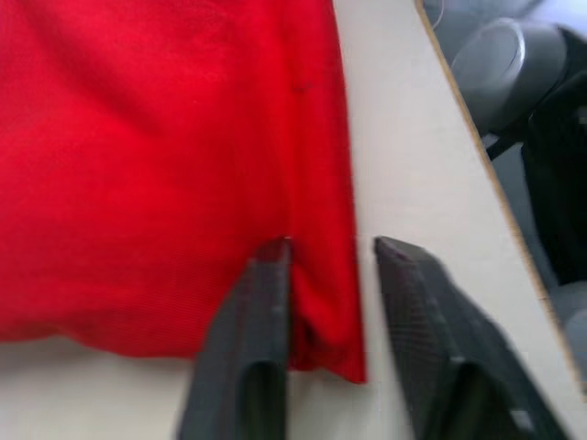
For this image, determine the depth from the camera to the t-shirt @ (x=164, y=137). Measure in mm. 106 mm from the camera.
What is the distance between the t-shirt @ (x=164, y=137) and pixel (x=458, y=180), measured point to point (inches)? I get 3.5 in.
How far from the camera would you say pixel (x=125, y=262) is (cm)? Pixel (x=125, y=262) sits about 8.8 cm away.
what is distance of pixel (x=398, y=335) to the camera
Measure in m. Roughly 0.078 m from the viewpoint.
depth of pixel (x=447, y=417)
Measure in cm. It's roughly 6.6 cm from the lens.
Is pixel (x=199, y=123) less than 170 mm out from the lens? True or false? True.
